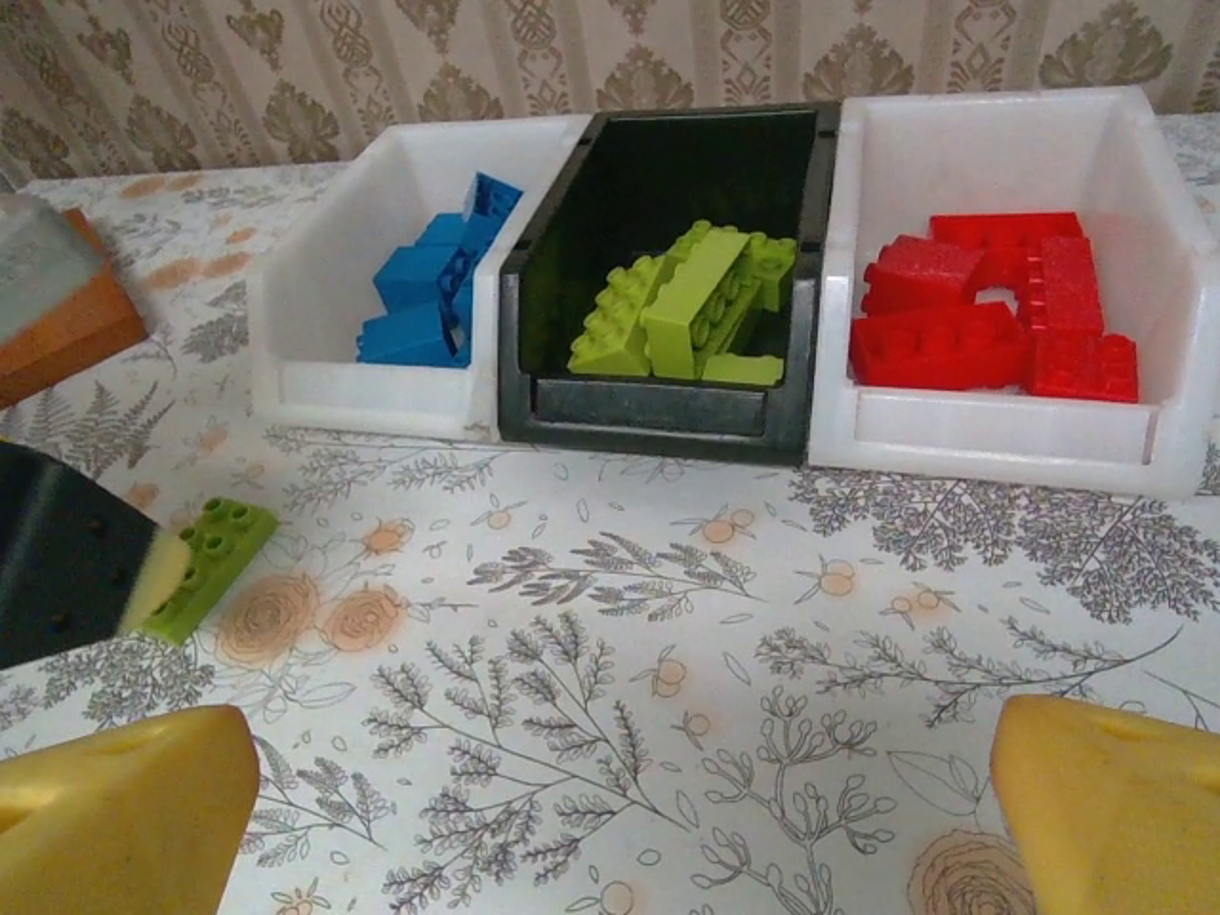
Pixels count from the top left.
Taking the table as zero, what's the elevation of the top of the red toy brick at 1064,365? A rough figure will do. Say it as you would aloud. Four centimetres
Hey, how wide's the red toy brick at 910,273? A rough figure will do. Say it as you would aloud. Five centimetres
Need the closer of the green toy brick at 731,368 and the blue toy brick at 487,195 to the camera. The green toy brick
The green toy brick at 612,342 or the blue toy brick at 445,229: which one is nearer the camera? The green toy brick
